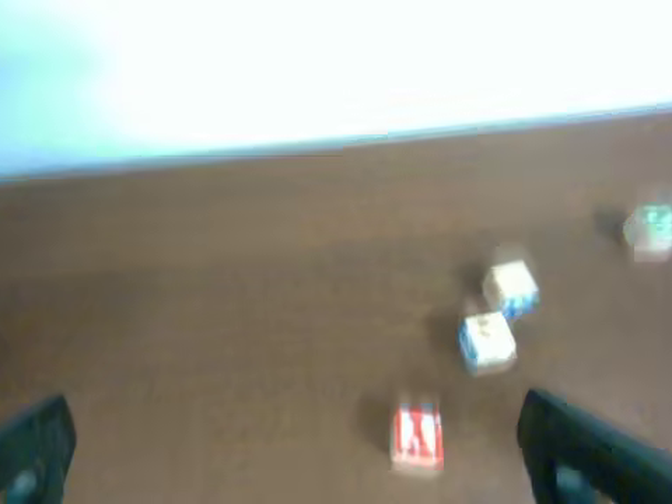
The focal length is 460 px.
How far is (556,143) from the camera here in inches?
20.53

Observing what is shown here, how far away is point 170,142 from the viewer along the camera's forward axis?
50.8 cm

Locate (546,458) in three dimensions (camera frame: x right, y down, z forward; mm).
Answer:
(39, 38, 87)

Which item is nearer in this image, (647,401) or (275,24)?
(647,401)

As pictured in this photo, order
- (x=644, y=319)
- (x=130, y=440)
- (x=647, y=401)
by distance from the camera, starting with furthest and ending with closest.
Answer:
(x=644, y=319) > (x=647, y=401) > (x=130, y=440)

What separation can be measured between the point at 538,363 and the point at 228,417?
0.814 ft

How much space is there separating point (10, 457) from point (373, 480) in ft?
0.967

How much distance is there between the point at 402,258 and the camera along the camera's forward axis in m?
0.432

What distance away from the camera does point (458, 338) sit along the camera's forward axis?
1.259 ft

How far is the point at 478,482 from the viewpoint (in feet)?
1.061

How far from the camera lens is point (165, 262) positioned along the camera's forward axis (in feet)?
1.413

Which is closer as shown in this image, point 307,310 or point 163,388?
point 163,388

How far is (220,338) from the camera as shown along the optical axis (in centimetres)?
38.5

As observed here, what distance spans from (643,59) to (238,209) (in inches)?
18.22

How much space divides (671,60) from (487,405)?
1.443 ft

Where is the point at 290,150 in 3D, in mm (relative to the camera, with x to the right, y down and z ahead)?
(-53, -116, 520)

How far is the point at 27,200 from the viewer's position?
479 millimetres
